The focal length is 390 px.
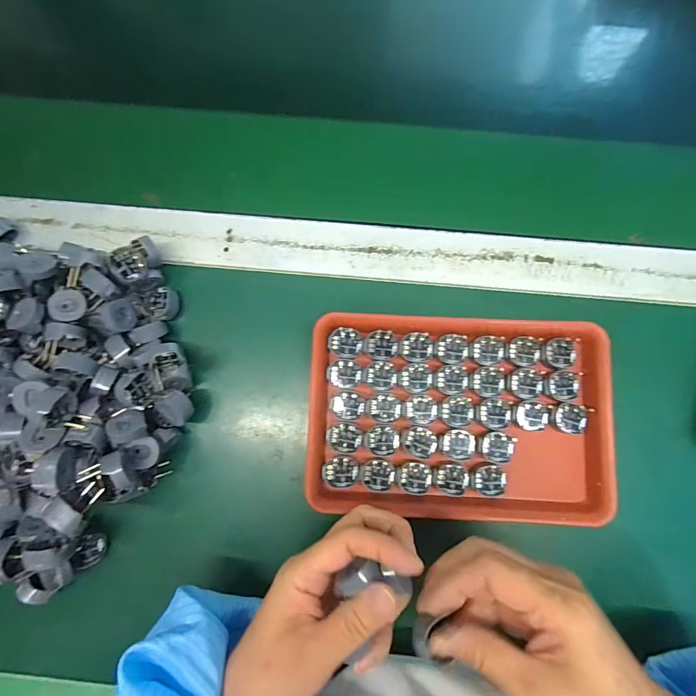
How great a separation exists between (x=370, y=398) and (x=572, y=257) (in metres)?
0.22

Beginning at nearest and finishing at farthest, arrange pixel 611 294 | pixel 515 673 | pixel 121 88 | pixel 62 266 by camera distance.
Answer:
pixel 515 673 < pixel 62 266 < pixel 611 294 < pixel 121 88

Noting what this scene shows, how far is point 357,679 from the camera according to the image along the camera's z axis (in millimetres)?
284

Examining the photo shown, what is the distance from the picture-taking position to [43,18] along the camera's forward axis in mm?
504

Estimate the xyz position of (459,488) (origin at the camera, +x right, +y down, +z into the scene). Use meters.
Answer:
(0.089, 0.113, 0.311)

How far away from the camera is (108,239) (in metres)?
0.35

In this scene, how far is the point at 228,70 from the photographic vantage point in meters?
0.71

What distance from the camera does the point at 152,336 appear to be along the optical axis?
0.32 m

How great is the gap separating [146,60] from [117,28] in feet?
0.16

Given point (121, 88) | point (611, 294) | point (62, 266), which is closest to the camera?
point (62, 266)

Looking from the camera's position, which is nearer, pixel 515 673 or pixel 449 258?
pixel 515 673

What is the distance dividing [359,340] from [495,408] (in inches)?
4.89

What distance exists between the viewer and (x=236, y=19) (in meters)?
0.67

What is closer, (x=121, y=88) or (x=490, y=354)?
(x=490, y=354)

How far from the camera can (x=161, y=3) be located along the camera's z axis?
0.59 meters

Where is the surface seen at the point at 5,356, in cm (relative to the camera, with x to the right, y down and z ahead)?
(-24.7, 0.6, 28.0)

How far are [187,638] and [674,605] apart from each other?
352 millimetres

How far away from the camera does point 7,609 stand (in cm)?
36.8

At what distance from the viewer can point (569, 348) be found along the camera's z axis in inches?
12.75

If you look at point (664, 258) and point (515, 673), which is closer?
point (515, 673)

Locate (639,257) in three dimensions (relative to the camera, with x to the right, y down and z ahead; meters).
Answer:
(0.264, -0.082, 0.353)

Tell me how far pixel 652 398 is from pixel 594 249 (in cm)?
14.3

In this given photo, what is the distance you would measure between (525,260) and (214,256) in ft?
0.92
